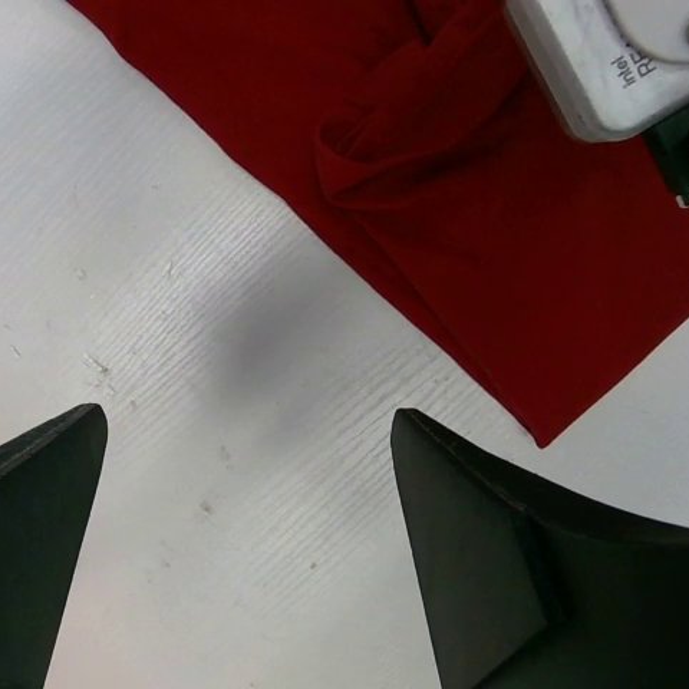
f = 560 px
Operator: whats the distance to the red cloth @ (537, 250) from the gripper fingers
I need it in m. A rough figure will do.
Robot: 0.17
